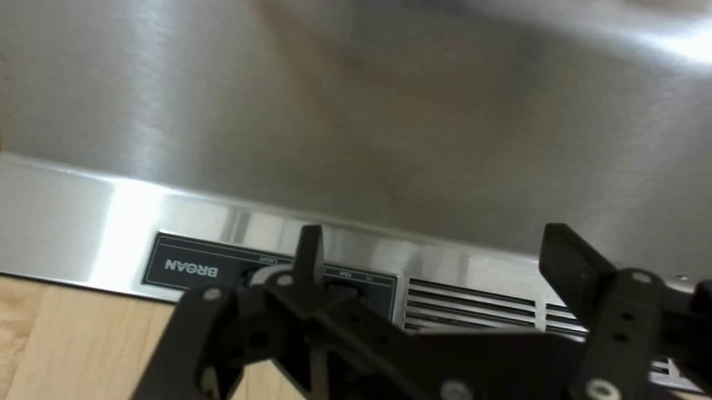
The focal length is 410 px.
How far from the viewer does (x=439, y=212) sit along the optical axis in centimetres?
23.2

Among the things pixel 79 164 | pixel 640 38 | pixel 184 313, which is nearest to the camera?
pixel 184 313

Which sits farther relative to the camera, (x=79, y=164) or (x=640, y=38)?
(x=79, y=164)

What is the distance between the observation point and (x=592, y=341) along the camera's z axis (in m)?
0.083

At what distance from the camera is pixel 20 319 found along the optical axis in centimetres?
21.4

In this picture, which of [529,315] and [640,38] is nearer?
[640,38]

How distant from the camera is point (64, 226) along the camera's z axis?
0.228 metres

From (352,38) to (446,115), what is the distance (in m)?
0.053

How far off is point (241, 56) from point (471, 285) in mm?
183

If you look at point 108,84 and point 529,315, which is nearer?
point 108,84

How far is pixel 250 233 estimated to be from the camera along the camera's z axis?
0.241 m

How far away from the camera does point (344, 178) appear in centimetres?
21.6

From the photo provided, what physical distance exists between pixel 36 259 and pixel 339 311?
0.214 m

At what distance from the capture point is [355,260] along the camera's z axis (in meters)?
0.245

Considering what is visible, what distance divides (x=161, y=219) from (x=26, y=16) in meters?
0.113

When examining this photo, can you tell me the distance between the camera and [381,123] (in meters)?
0.184

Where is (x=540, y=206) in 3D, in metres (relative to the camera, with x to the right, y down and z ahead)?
(0.098, 0.003, 0.219)

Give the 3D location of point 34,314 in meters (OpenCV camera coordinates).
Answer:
(-0.171, 0.060, 0.215)

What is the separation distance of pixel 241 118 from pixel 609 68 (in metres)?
0.153

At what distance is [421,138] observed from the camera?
0.619 feet

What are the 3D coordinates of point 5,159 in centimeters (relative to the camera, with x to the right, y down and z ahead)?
(-19.9, -2.3, 23.0)

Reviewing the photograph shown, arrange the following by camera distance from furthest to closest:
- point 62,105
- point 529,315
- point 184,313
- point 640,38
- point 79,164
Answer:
point 529,315 > point 79,164 > point 62,105 > point 640,38 > point 184,313
